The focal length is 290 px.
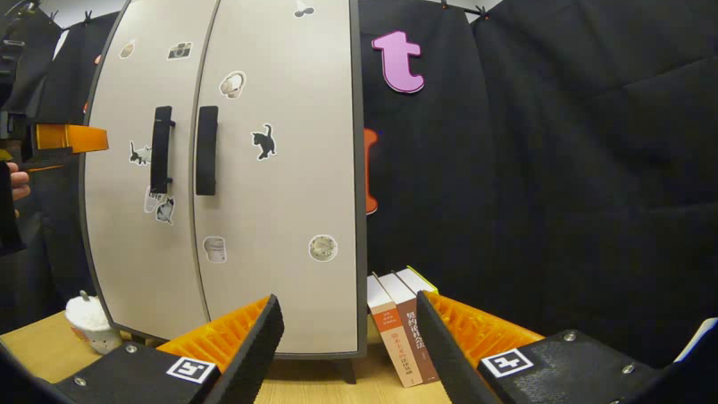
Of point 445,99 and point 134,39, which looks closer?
point 134,39

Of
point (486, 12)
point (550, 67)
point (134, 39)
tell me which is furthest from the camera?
point (486, 12)

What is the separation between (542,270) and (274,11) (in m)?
1.069

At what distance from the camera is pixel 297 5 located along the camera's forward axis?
0.387 m

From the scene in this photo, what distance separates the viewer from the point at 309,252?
0.426m

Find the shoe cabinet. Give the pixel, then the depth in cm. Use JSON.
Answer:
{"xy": [227, 147], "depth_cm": 38.9}

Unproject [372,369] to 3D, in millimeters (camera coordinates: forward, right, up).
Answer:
(560, 38, -447)

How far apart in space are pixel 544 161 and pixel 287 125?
805 mm

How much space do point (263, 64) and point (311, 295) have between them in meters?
0.426

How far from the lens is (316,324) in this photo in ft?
1.451

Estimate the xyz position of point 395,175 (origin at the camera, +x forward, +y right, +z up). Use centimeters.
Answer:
(91.1, 11.7, 9.4)

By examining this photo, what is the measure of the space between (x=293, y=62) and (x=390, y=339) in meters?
0.576

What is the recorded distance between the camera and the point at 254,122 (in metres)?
0.393

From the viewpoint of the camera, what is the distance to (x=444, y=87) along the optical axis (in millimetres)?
927

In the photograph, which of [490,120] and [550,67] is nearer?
[550,67]

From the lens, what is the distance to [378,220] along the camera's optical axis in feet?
2.976

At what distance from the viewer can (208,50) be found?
368mm

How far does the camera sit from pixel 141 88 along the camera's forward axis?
1.176ft
